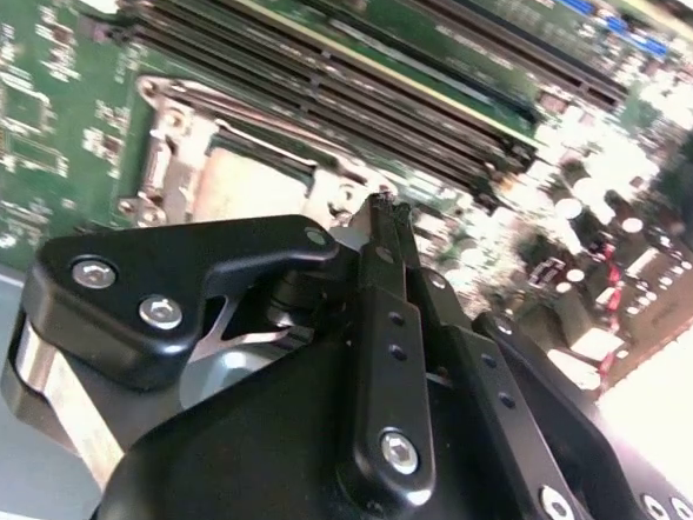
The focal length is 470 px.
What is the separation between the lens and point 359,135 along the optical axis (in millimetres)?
169

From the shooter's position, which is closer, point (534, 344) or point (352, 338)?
point (352, 338)

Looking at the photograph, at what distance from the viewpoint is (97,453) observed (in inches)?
2.62

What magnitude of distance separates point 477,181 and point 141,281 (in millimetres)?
133

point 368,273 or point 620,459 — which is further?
point 368,273

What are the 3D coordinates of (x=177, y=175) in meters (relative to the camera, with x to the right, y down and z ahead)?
(-0.066, -0.033, 0.181)

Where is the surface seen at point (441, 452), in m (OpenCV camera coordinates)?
(0.015, 0.031, 0.076)

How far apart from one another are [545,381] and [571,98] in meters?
0.105

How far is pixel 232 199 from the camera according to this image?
0.604ft

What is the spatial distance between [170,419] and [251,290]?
4.7 cm

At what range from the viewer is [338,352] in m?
0.087

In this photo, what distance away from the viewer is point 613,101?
0.149 meters

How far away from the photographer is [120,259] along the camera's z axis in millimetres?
78

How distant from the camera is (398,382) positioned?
0.076 m

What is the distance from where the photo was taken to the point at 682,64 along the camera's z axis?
0.492ft

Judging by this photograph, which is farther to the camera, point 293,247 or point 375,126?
point 375,126

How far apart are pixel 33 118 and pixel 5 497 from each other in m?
0.140
